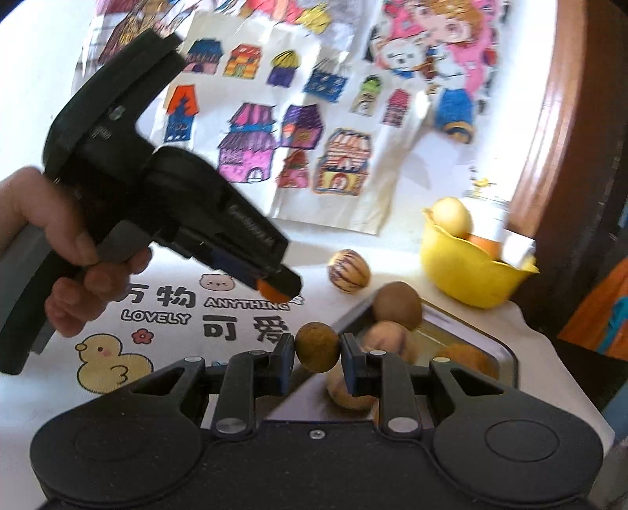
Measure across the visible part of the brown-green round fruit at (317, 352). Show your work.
Physical size: about 2.5 cm
Edge pixels: (315, 321), (319, 373)
Size in the image = sqrt((319 - 315)^2 + (373 - 321)^2) = 52 px
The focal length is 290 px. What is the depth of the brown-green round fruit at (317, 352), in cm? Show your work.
Depth = focal length * physical size / size in the image = 290 * 2.5 / 52 = 13.9 cm
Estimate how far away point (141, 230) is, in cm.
13.4
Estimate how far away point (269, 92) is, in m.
0.321
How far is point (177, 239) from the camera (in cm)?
16.0
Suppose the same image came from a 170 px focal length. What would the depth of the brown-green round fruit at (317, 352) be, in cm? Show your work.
Depth = focal length * physical size / size in the image = 170 * 2.5 / 52 = 8.2 cm
